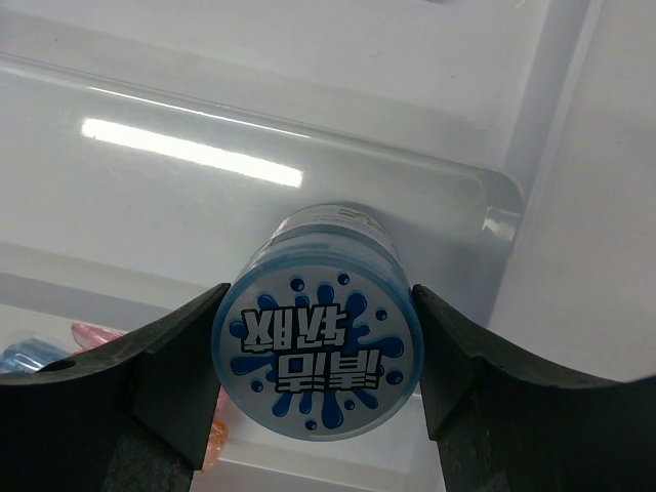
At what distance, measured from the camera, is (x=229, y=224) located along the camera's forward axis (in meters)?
0.196

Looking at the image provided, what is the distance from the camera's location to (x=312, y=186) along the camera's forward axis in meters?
0.193

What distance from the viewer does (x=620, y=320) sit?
0.208 m

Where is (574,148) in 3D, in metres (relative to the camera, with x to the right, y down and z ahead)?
(0.116, -0.046, 0.194)

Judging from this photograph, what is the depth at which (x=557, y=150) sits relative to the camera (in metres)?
0.194

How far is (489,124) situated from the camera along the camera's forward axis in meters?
0.189

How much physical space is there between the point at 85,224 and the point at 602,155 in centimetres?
25.5

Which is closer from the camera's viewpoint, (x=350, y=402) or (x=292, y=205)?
(x=350, y=402)

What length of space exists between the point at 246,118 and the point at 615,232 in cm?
19.1

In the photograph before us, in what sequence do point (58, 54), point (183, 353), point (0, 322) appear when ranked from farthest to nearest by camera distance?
point (0, 322)
point (58, 54)
point (183, 353)

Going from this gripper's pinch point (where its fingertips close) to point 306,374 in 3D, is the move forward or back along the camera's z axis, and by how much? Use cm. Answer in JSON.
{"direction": "back", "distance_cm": 3.8}

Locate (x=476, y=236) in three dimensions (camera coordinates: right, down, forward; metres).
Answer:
(0.068, -0.003, 0.197)

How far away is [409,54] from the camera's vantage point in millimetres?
184

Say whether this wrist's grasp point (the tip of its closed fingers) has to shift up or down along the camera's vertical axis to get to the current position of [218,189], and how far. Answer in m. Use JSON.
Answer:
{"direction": "up", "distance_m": 0.045}

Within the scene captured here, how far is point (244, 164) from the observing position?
191 mm

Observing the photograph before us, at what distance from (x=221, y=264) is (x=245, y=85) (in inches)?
3.39

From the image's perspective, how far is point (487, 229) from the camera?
0.197 meters

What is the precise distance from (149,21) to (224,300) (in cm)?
14.8

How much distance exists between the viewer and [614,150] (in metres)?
0.194

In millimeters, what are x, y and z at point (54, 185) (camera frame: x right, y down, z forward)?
(-136, -28, 192)

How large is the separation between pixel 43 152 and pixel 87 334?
9.2 centimetres

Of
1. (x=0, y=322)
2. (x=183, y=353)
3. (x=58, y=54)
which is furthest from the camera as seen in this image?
(x=0, y=322)

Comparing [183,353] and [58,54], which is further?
[58,54]

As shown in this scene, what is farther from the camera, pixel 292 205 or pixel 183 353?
pixel 292 205

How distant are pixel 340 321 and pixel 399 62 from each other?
132mm

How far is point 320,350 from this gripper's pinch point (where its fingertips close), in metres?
0.041

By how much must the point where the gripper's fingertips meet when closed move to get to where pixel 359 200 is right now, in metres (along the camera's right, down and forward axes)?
(0.017, -0.040, 0.045)
